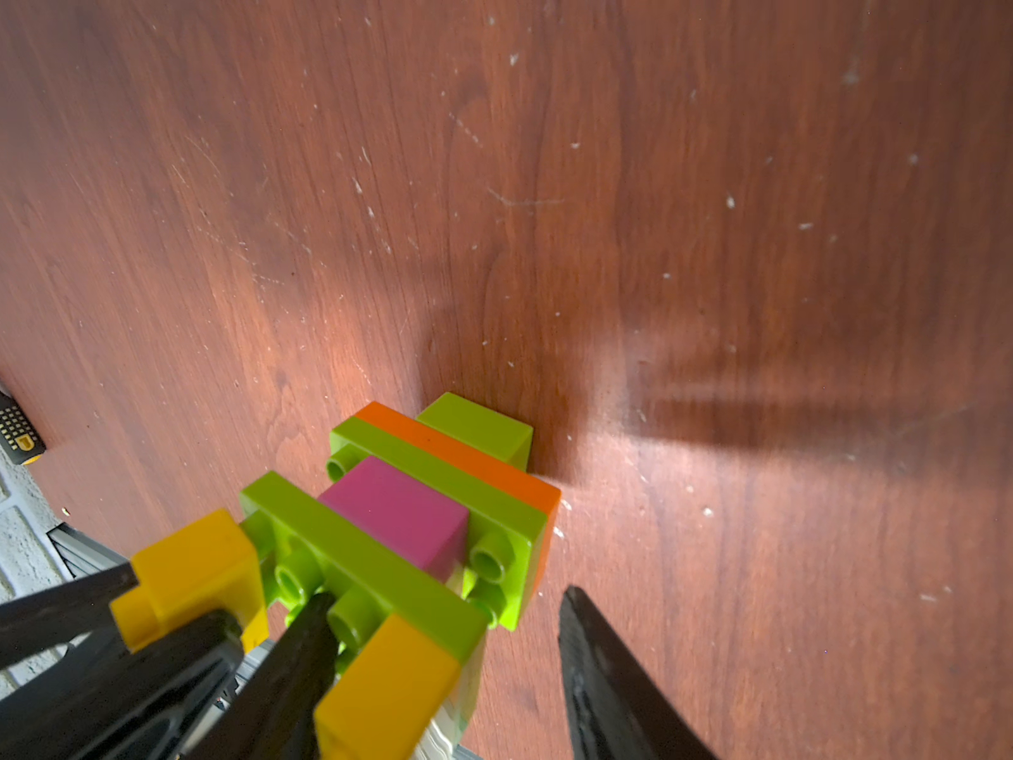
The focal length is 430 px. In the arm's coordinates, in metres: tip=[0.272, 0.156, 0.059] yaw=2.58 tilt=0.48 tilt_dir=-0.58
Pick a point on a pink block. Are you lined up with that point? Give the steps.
Pink block: pixel (398, 513)
Where the gripper would land: (476, 576)
Error right in the picture ≈ -0.016 m
Error up in the picture ≈ 0.018 m
Picture right, in the arm's axes = (cos(yaw), sin(yaw)) = (cos(2.58), sin(2.58)) = (-0.846, 0.533)
Picture up, in the arm's axes = (-sin(yaw), cos(yaw)) = (-0.533, -0.846)
Move = error right × picture right + error up × picture up = -0.016 × (-0.846, 0.533) + 0.018 × (-0.533, -0.846) = (0.004, -0.024) m
Goal = tip + move = (0.272, 0.156) + (0.004, -0.024) = (0.276, 0.132) m
Distance to move = √(0.004² + (-0.024)²) = 0.024 m
Lined up (within 0.02 m)? 0.024 ≥ 0.02, so no
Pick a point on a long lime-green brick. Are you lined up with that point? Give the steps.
Long lime-green brick: pixel (437, 474)
Where the gripper would land: (476, 576)
Error right in the picture ≈ -0.014 m
Error up in the picture ≈ 0.019 m
Picture right, in the arm's axes = (cos(yaw), sin(yaw)) = (cos(2.58), sin(2.58)) = (-0.846, 0.533)
Picture up, in the arm's axes = (-sin(yaw), cos(yaw)) = (-0.533, -0.846)
Move = error right × picture right + error up × picture up = -0.014 × (-0.846, 0.533) + 0.019 × (-0.533, -0.846) = (0.002, -0.024) m
Goal = tip + move = (0.272, 0.156) + (0.002, -0.024) = (0.274, 0.132) m
Distance to move = √(0.002² + (-0.024)²) = 0.024 m
Lined up (within 0.02 m)? 0.024 ≥ 0.02, so no
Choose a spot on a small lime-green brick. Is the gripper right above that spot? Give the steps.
Small lime-green brick: pixel (478, 425)
Where the gripper would land: (476, 576)
Error right in the picture ≈ -0.015 m
Error up in the picture ≈ 0.018 m
Picture right, in the arm's axes = (cos(yaw), sin(yaw)) = (cos(2.58), sin(2.58)) = (-0.846, 0.533)
Picture up, in the arm's axes = (-sin(yaw), cos(yaw)) = (-0.533, -0.846)
Move = error right × picture right + error up × picture up = -0.015 × (-0.846, 0.533) + 0.018 × (-0.533, -0.846) = (0.003, -0.023) m
Goal = tip + move = (0.272, 0.156) + (0.003, -0.023) = (0.275, 0.133) m
Distance to move = √(0.003² + (-0.023)²) = 0.023 m
Lined up (within 0.02 m)? 0.023 ≥ 0.02, so no
